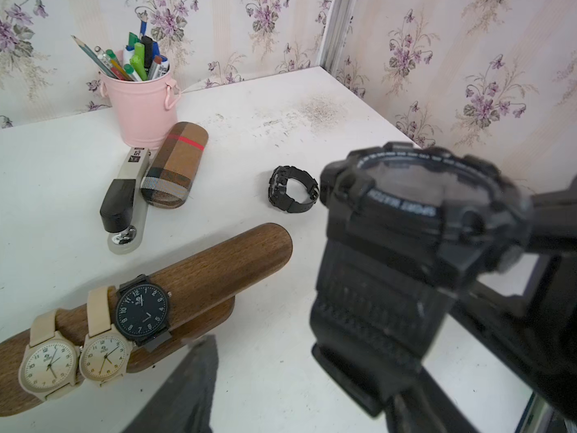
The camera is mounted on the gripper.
Judging sizes from this photo as if everything were the same distance away, would you overestimate or underestimate the size of the black dial at 141,309 relative to the chunky black sport watch at 280,198?
Answer: overestimate
In a coordinate system for this image where y increases upward, would the stapler at 125,207 get a lower y value than the black dial at 141,309?
Answer: no
After rotating the photo 90 degrees clockwise, is the stapler at 125,207 higher or lower than the chunky black sport watch at 280,198?
Answer: higher
If this photo were flipped vertically, which side would the stapler at 125,207 be on, left or right?
Answer: left
If this photo were flipped left to right, would the black dial at 141,309 appear to the right or left of the chunky black sport watch at 280,198?
Answer: right
